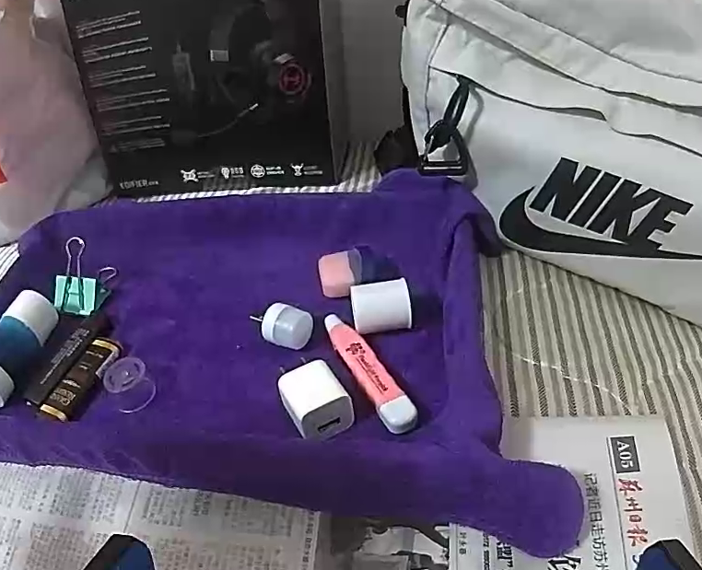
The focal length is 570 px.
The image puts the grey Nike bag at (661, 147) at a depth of 28.0 centimetres.
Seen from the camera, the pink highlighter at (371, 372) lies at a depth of 28.9 centimetres.
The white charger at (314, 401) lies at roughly 26.1 centimetres from the camera.
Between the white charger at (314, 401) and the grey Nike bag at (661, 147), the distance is 23.4 centimetres.
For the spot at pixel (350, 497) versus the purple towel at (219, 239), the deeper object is the purple towel at (219, 239).
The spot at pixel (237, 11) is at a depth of 38.2 centimetres.
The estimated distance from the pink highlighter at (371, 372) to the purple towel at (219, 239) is 17.4 centimetres.
